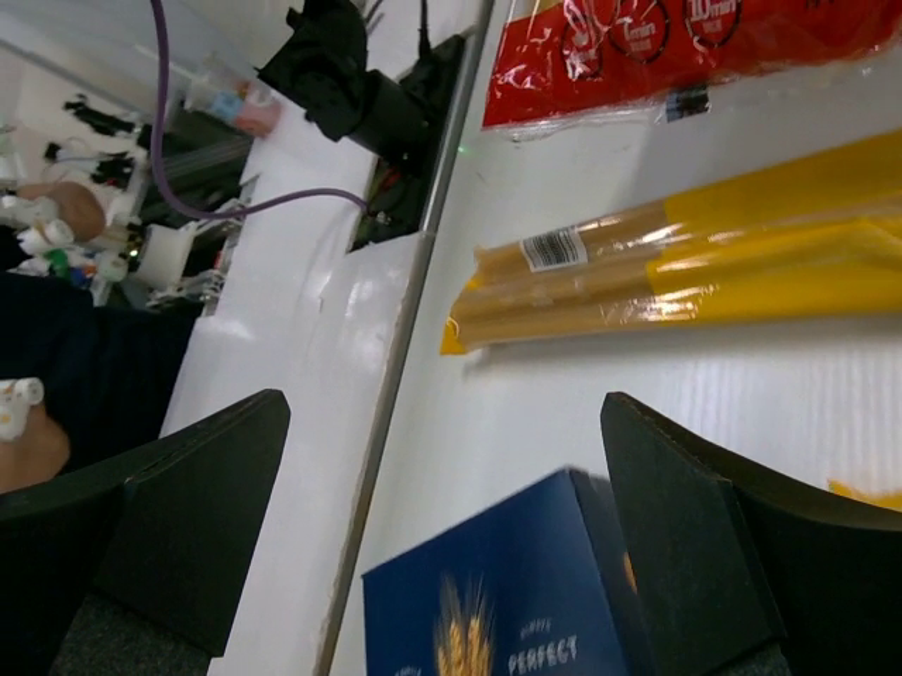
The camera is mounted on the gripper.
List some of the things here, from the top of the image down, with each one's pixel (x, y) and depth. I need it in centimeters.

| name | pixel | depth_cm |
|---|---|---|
| red plastic food package | [555, 58] | 22.1 |
| yellow pasta package | [819, 234] | 19.4 |
| dark blue box | [539, 582] | 18.9 |

